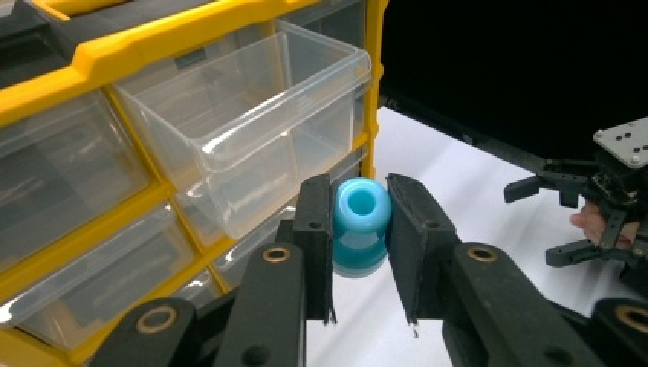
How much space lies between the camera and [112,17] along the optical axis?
0.681 feet

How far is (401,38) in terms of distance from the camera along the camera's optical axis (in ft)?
3.923

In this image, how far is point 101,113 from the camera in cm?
18.9

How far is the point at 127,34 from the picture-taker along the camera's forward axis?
180mm

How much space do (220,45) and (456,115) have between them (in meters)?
1.127

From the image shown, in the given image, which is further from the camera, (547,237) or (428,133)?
(428,133)

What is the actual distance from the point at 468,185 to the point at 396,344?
0.899ft

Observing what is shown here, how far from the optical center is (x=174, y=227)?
0.882 feet

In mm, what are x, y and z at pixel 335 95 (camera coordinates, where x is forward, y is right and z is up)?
(185, 6, 49)

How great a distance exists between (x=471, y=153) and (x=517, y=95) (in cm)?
59.9

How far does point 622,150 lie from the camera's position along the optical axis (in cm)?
30.1

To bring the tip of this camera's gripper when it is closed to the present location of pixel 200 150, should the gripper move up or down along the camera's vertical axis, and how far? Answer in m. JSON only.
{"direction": "up", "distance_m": 0.022}

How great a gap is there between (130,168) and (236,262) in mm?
171

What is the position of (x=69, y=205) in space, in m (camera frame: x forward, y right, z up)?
(0.200, -0.155, -0.013)

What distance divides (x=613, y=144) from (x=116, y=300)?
0.455 metres

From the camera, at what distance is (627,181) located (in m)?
0.306

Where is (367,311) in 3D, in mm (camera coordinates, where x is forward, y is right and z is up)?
(385, 50, -148)

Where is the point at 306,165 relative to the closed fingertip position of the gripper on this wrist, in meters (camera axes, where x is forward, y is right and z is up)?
(0.113, -0.022, 0.020)

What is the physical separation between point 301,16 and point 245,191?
0.149 meters

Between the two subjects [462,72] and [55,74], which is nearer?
[55,74]

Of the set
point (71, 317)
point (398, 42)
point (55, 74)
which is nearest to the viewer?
point (55, 74)

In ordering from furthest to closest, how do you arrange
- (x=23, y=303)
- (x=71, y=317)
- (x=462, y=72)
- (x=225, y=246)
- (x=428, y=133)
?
(x=462, y=72) → (x=428, y=133) → (x=225, y=246) → (x=71, y=317) → (x=23, y=303)

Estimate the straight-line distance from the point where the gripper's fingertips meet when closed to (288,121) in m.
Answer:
0.071

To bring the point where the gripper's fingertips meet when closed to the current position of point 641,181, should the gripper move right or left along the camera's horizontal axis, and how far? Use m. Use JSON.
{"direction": "right", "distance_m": 0.281}

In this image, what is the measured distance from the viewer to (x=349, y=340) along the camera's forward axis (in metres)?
0.364

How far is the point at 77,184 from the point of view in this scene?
198 mm
